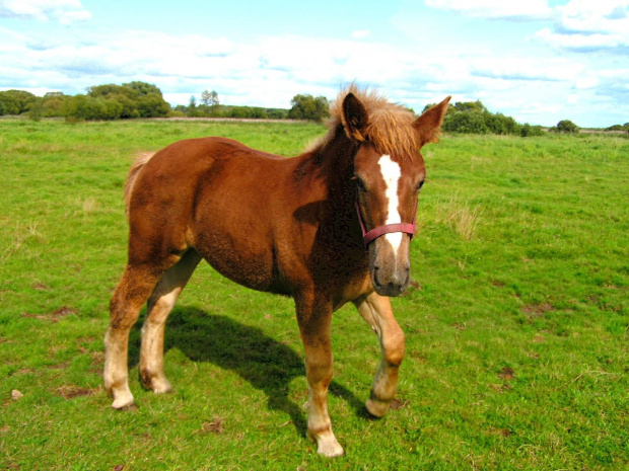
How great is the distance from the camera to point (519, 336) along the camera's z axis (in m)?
6.12

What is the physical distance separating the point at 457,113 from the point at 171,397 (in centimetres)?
4631

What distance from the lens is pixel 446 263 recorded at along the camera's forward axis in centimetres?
880

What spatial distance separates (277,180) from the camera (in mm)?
3949

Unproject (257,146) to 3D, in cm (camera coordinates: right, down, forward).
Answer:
(-287, -447, 2422)

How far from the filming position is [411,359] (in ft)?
17.9

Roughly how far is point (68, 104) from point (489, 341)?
57.2m

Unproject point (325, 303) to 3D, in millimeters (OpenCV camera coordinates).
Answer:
(79, 506, 3600)

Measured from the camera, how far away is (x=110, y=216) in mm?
11016

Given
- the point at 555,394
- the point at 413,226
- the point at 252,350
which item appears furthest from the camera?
the point at 252,350

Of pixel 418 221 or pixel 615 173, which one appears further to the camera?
pixel 615 173

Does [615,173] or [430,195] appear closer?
[430,195]

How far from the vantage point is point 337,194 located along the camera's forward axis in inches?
136

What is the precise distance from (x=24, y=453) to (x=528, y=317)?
609 centimetres

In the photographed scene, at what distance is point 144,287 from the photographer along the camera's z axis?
4547mm

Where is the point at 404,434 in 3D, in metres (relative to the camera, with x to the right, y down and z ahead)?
(0.76, 1.69, 4.11)

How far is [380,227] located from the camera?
9.36 ft

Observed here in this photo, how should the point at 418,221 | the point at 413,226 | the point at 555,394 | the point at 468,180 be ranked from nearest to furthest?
the point at 413,226 → the point at 555,394 → the point at 418,221 → the point at 468,180

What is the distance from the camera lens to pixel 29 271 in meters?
7.76

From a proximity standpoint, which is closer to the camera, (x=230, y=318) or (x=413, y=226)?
(x=413, y=226)

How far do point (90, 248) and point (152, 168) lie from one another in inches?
205

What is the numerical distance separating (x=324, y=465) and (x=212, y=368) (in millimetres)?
1971

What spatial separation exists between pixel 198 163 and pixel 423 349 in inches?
131
